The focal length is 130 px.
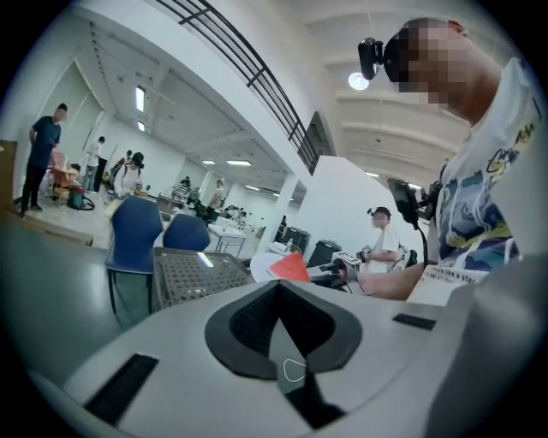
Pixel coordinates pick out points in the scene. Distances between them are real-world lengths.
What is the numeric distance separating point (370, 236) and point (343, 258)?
336.7cm

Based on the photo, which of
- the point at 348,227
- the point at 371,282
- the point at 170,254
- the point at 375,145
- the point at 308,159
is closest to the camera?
the point at 371,282

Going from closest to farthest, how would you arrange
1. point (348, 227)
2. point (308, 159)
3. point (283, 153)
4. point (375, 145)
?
point (283, 153)
point (348, 227)
point (308, 159)
point (375, 145)

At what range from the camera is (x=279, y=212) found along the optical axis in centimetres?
330.9

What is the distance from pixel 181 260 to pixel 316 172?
4.231 m

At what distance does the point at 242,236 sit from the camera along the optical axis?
105.07 inches

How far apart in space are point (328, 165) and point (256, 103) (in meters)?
2.967

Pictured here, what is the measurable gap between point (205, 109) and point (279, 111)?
5.096 feet

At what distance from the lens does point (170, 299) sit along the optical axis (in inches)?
14.75

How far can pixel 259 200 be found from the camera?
676.7cm

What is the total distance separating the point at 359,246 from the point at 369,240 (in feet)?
1.000

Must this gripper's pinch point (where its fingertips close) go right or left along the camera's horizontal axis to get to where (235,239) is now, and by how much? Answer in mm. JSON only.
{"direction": "left", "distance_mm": 794}

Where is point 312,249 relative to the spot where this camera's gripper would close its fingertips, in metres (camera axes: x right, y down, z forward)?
(1.034, 0.830, 3.284)

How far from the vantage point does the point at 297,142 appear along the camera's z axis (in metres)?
3.276

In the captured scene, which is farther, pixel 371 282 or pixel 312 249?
pixel 312 249

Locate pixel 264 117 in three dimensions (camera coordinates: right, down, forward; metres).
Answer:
(-0.184, -1.738, 1.924)

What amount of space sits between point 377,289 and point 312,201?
12.298 ft

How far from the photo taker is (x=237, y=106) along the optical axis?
4.997 feet

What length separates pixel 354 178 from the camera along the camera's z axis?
10.893ft

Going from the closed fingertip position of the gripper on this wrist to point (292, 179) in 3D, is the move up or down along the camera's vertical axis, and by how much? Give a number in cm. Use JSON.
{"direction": "up", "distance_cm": 106.3}

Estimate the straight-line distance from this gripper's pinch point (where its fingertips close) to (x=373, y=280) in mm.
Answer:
290

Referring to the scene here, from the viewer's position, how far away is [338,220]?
328.9 centimetres

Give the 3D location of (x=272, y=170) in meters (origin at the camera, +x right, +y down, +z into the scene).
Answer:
(-0.071, -1.629, 4.369)

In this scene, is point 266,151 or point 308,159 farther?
point 308,159

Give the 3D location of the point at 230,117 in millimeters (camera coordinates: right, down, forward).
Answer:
(-882, -2004, 2146)

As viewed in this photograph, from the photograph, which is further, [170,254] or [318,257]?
[318,257]

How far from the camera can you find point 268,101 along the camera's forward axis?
2.047 metres
